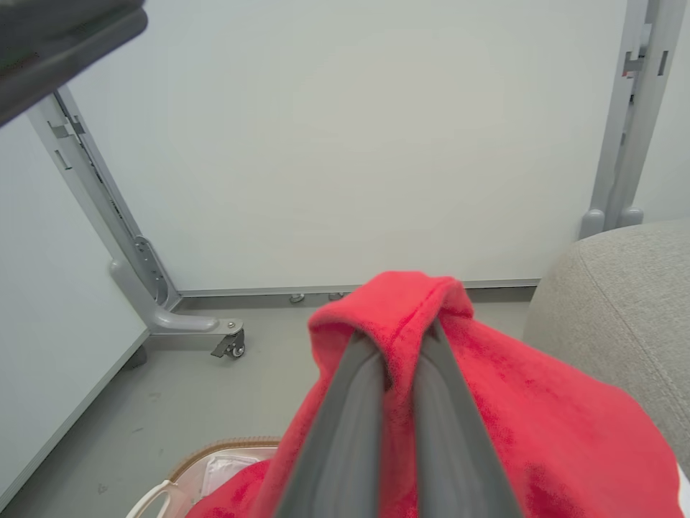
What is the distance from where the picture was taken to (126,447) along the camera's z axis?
25.99 inches

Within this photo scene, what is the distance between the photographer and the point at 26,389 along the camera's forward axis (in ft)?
1.869

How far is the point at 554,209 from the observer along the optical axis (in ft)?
2.035

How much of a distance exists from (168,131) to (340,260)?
410 millimetres

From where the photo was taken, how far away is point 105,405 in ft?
2.479

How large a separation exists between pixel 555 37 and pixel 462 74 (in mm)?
144

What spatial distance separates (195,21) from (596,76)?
0.634 metres

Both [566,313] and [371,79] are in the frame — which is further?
[371,79]

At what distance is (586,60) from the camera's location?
48.9cm

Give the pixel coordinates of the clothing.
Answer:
[536, 432]

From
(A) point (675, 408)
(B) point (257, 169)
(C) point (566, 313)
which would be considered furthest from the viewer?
(B) point (257, 169)

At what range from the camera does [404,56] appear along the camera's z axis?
1.770ft

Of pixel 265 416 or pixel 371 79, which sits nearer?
pixel 371 79

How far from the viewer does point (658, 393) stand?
0.736 ft

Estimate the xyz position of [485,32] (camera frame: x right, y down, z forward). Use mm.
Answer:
(210, -340, 500)

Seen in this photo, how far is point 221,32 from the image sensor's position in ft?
1.872

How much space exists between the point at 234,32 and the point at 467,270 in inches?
23.64

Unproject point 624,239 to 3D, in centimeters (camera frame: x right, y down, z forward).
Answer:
(30.4, -2.1, 34.8)
